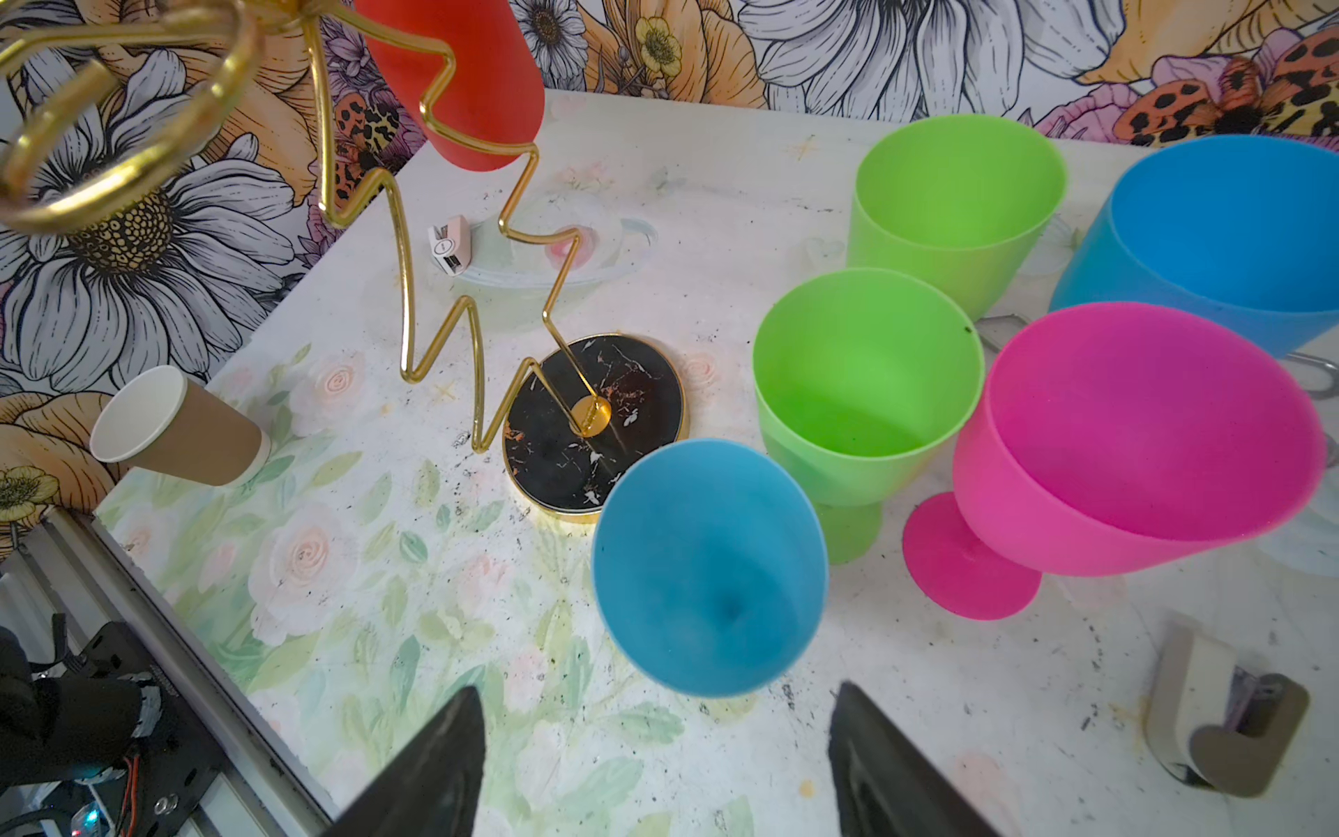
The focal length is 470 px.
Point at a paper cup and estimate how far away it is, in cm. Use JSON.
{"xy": [164, 428], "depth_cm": 38.4}
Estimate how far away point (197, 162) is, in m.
0.523
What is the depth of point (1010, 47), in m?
0.400
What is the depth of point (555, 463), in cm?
36.6
